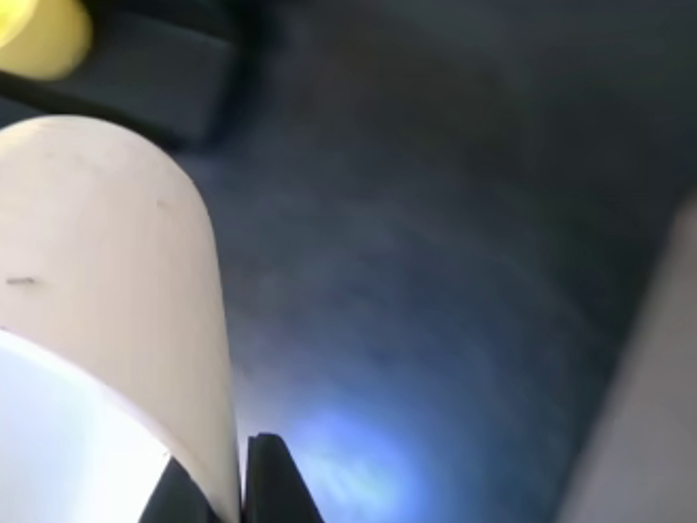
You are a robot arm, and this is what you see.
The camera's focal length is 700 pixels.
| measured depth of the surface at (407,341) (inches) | 14.8 |
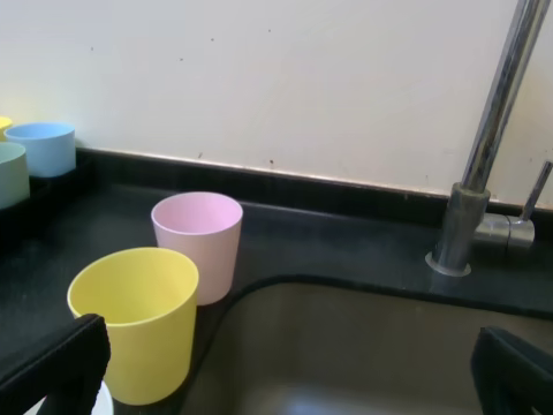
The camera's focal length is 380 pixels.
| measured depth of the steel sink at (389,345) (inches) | 12.4 |
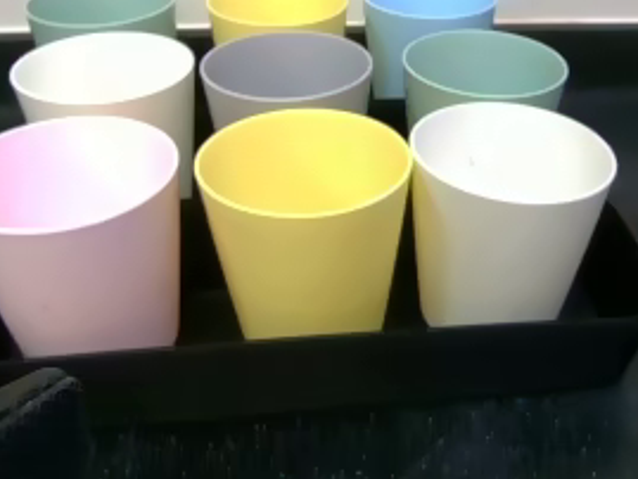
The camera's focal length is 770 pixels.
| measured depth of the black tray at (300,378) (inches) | 10.9 |
